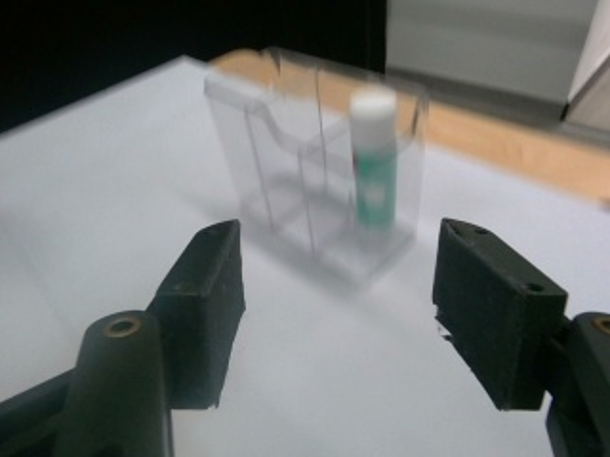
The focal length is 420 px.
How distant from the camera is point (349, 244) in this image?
25.5 cm

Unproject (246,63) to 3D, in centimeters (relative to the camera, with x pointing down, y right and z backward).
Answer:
(-23.0, -8.1, -57.4)

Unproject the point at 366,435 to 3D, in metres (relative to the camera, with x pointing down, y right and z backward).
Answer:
(0.093, 0.028, -0.186)

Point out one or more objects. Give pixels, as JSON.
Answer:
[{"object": "bottle", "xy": [374, 157]}]

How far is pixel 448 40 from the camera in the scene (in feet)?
5.618

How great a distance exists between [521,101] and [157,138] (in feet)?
5.679

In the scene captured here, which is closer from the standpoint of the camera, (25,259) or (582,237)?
(582,237)

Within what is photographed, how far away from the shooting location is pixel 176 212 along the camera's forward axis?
1.051 ft

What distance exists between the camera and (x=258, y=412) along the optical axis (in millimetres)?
199

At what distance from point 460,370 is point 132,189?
28.7 cm

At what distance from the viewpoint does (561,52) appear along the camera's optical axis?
1.536 meters

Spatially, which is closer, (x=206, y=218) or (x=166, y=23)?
(x=206, y=218)

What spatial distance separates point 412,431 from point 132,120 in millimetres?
407

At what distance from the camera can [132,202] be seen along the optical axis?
337 millimetres

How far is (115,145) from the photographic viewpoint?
1.347 feet

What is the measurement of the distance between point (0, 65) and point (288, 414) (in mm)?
941

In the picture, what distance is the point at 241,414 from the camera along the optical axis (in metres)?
0.199

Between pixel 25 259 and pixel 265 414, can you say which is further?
pixel 25 259
